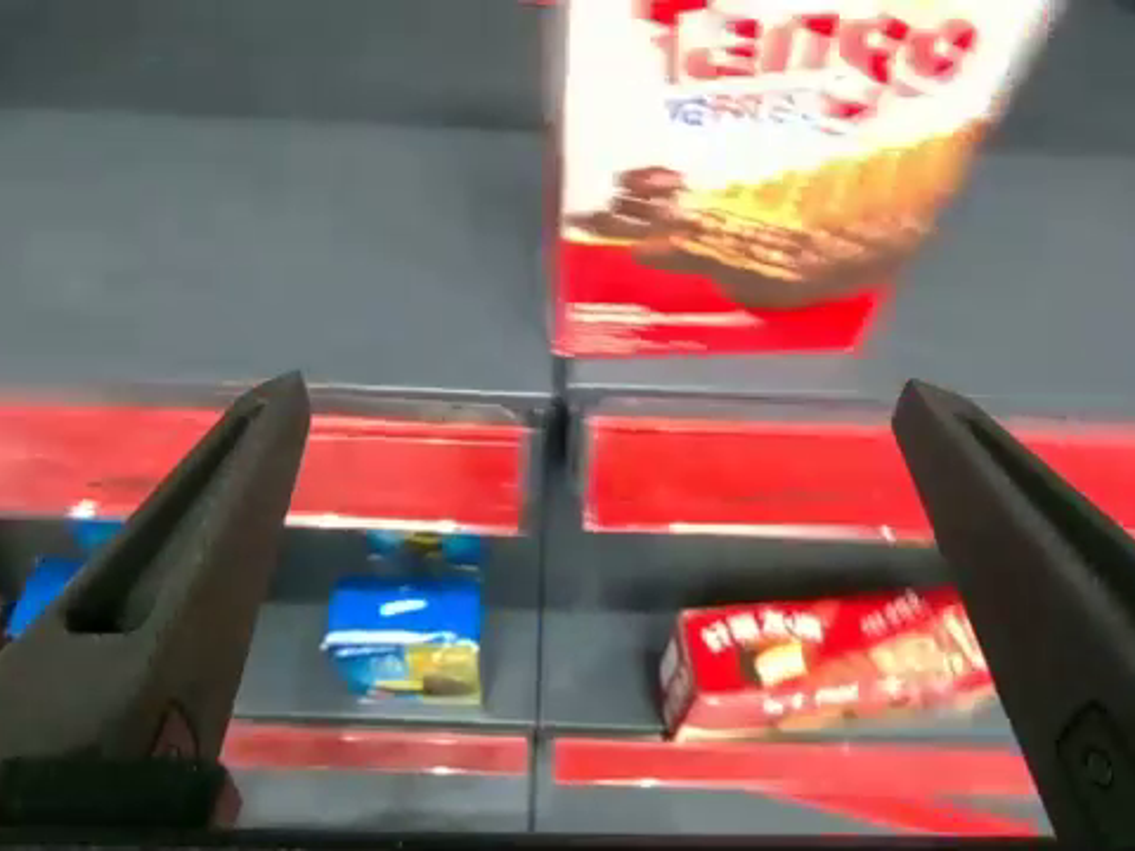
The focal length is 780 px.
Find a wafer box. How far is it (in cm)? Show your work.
Pixel: (746, 166)
Endpoints: (561, 178), (961, 178)
Apparent size = 961 − 561 = 400 px
Real size ≈ 10.1 cm
Depth = focal length × real size ÷ apparent size = 780 × 10.1 ÷ 400 = 19.7 cm
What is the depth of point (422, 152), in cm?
31.1
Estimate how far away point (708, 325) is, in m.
0.23
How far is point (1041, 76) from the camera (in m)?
0.35
